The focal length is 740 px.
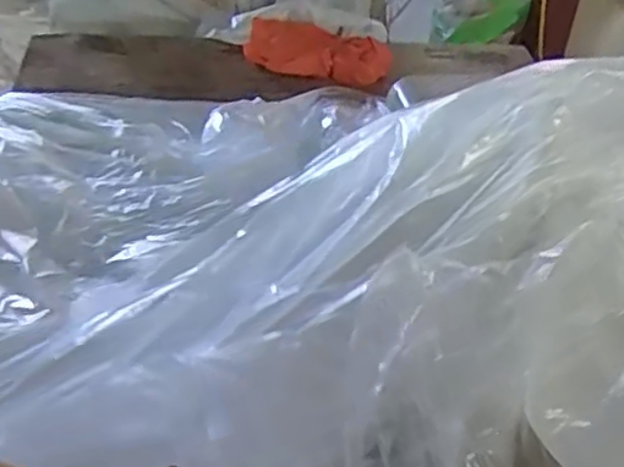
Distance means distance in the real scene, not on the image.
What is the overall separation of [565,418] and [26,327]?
1.934ft

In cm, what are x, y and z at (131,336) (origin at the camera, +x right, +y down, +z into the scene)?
(-16.6, 9.7, 71.1)

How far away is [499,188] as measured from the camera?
21.52 inches

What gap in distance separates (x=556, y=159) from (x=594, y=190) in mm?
36

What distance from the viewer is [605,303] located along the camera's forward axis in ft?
1.655

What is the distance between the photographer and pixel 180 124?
46.32 inches

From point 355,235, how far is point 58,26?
1243 millimetres

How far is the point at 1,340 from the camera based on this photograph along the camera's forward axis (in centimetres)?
81.2

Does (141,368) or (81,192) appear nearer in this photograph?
(141,368)

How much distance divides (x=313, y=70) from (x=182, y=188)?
44.3 centimetres

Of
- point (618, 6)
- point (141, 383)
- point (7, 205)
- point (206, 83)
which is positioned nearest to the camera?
point (141, 383)

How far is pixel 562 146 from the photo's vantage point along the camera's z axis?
0.532 metres

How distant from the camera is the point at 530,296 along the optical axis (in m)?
0.485

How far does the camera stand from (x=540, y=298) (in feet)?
1.592

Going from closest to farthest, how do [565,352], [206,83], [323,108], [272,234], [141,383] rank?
1. [565,352]
2. [141,383]
3. [272,234]
4. [323,108]
5. [206,83]

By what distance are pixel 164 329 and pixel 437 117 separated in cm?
31.8

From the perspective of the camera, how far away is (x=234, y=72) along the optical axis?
1.374 meters

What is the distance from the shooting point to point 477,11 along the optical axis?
2131 millimetres

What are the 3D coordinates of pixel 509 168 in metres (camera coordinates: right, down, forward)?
(0.150, -0.050, 0.548)

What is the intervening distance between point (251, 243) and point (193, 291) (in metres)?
0.069

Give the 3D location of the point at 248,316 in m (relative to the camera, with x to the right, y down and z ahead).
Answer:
(-0.052, 0.071, 0.645)

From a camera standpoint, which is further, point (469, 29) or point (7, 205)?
point (469, 29)

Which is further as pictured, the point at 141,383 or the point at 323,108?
the point at 323,108
